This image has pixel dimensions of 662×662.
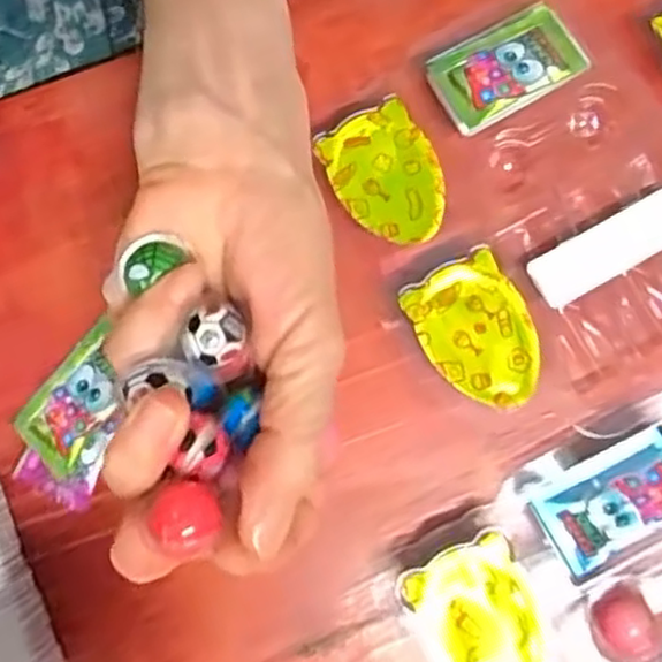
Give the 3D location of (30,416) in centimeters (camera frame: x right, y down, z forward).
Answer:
(-11.3, 2.8, 30.4)

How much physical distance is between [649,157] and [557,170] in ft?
0.12

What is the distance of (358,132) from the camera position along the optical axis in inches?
11.26

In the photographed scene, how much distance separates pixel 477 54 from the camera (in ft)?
0.92

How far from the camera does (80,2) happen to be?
0.31 metres

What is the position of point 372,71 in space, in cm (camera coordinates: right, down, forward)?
(1.7, -10.7, 30.2)

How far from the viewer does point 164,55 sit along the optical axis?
0.766ft

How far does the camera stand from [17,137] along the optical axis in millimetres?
297

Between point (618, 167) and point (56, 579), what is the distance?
0.26 m

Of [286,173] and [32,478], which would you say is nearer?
[286,173]

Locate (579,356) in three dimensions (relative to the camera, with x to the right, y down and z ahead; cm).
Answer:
(9.3, 0.6, 30.4)

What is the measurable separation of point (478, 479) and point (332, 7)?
0.20 meters

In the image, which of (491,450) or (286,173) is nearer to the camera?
(286,173)

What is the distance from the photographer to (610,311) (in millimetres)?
303

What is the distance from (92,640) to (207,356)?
15.0 centimetres

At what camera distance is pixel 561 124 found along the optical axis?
0.30 meters

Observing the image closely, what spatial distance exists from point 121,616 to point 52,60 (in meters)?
0.23

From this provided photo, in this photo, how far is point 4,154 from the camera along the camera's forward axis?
0.30 meters

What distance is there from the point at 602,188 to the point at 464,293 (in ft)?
0.23

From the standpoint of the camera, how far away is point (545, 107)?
0.974 ft
